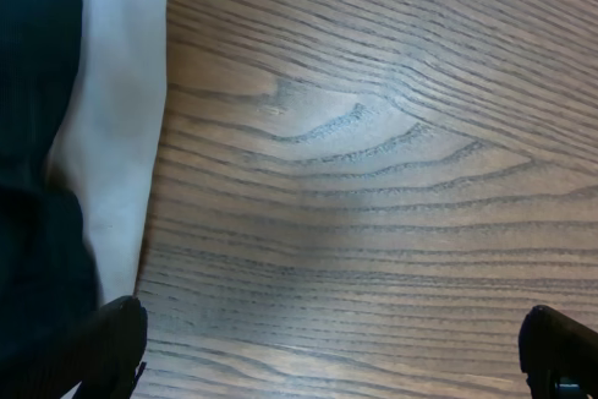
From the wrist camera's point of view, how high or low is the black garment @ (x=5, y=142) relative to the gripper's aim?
up: 2.8 cm
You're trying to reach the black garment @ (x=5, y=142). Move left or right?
left
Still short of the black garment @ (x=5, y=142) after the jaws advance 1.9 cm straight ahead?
yes
